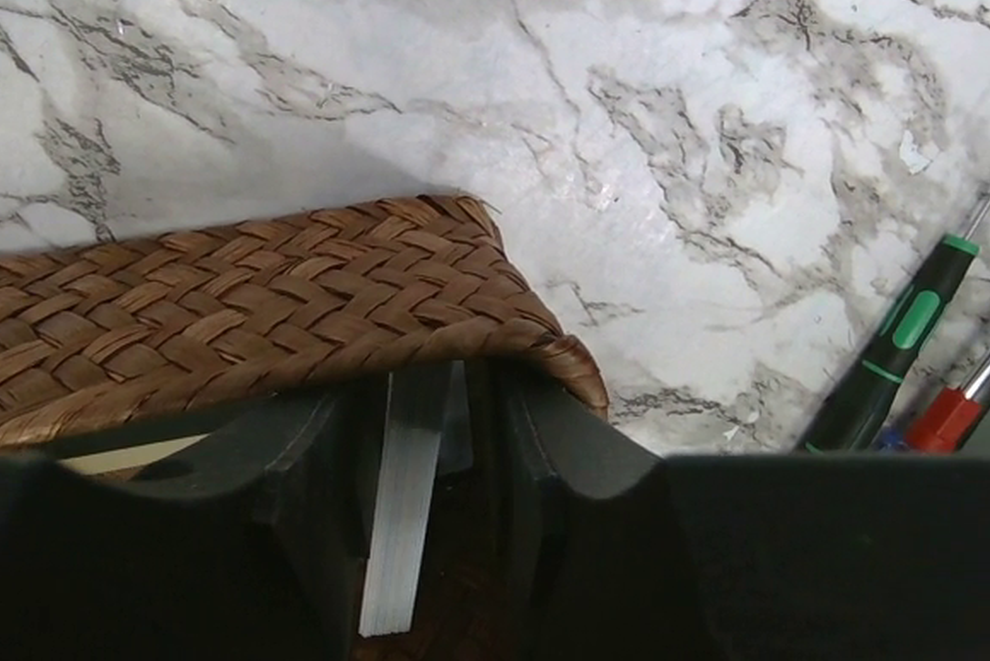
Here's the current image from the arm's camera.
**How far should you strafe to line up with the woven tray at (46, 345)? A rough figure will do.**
8 cm to the left

